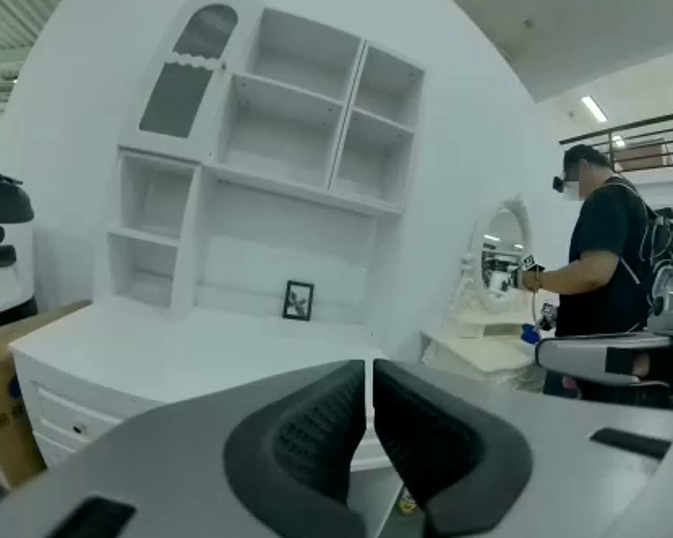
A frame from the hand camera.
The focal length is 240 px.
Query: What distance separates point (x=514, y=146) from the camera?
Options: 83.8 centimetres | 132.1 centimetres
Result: 132.1 centimetres
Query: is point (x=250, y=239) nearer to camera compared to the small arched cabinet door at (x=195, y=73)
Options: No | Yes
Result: No
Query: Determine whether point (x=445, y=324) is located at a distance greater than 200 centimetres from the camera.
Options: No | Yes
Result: No
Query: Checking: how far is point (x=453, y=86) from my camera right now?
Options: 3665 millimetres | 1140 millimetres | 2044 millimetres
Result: 1140 millimetres
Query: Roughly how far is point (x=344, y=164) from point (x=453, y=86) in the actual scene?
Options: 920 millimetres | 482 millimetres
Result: 920 millimetres
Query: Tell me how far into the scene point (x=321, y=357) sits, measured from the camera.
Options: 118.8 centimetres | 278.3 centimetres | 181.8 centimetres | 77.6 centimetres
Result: 77.6 centimetres
